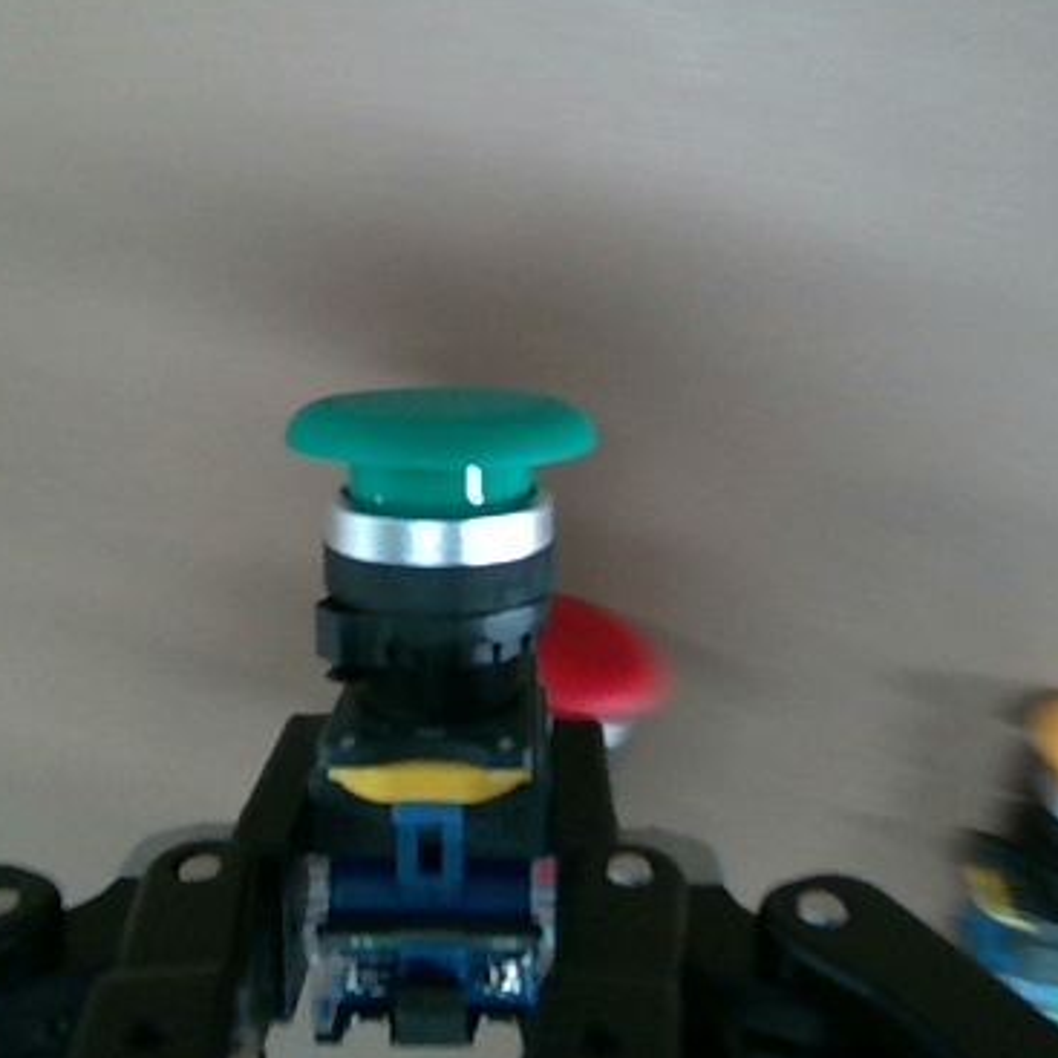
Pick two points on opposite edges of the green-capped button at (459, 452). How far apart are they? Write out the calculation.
Real size ≈ 3.4 cm
Endpoints: (304, 452), (580, 452)
Size in the image = 580 - 304 = 276 px
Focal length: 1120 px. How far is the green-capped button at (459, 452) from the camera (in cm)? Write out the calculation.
Distance = focal length · real size / size in the image = 1120 · 3.4 / 276 = 13.8 cm
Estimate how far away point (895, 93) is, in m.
0.228
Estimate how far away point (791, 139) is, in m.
0.231
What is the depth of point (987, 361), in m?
0.238
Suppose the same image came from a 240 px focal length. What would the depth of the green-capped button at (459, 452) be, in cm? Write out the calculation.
Distance = focal length · real size / size in the image = 240 · 3.4 / 276 = 3.0 cm
